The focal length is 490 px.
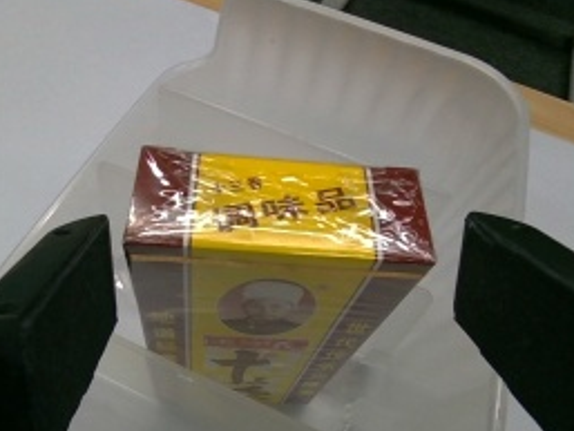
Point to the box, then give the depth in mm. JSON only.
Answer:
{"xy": [280, 275], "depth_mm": 100}

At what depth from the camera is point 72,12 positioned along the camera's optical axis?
12.05 inches

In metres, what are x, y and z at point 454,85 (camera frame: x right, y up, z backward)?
(0.066, 0.052, -0.199)

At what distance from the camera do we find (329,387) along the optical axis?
20.3cm

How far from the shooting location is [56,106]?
0.262 m

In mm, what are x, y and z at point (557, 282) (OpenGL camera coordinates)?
(39, -10, -75)

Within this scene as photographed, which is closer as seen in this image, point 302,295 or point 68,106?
point 302,295

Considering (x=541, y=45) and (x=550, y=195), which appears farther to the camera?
(x=541, y=45)

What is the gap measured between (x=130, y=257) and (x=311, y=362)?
7.8 cm

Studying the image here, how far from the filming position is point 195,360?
148 millimetres

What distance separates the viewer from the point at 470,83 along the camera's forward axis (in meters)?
0.196

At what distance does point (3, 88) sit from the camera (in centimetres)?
26.2

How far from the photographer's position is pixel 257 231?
0.093m

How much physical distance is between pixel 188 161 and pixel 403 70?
13.2 cm

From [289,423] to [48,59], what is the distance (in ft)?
0.838

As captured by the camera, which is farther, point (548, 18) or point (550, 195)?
point (548, 18)

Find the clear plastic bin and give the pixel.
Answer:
(463, 130)

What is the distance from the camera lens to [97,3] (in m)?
0.315

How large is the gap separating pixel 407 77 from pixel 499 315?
138mm
